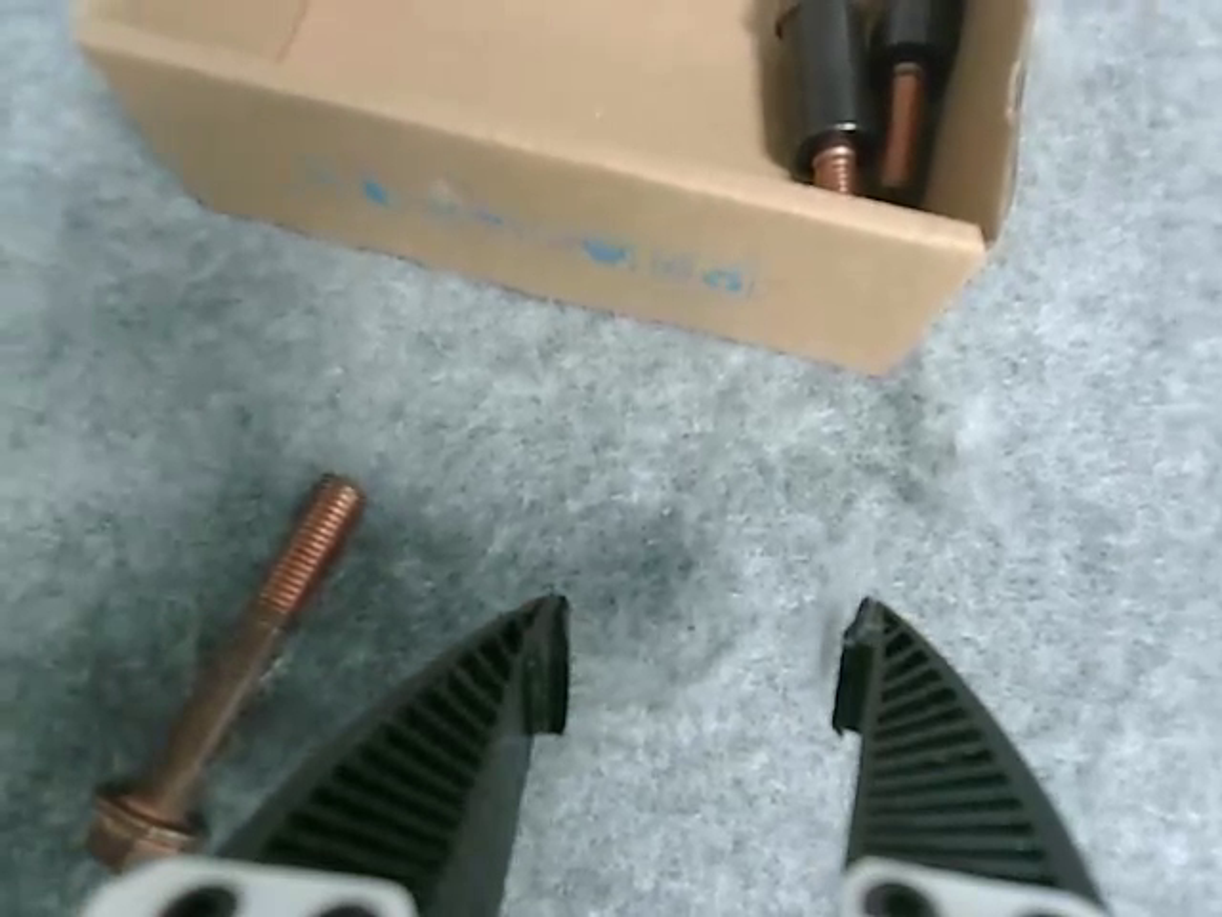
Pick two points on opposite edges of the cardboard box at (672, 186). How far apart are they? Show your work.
Real size: about 15.8 cm
Opposite edges: (188, 186), (1014, 186)
Apparent size = 1014 - 188 = 826 px
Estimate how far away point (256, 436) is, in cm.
17.3
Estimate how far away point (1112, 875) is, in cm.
15.2
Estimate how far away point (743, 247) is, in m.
0.147
